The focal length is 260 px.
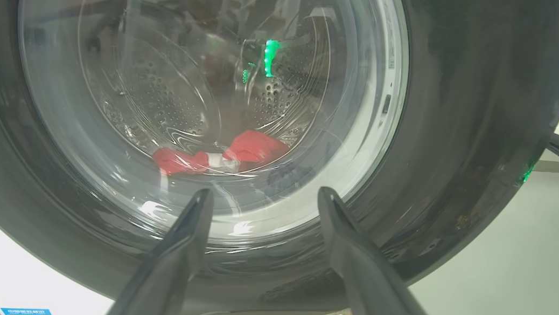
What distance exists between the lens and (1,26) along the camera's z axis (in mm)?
199

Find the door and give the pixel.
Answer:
(459, 99)

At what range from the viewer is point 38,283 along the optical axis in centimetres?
32.4

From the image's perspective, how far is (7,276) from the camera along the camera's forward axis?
0.310 m

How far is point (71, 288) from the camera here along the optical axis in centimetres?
33.9

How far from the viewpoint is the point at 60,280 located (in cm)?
32.8

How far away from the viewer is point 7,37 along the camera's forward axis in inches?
8.05

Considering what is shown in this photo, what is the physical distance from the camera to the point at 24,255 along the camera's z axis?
0.982 ft
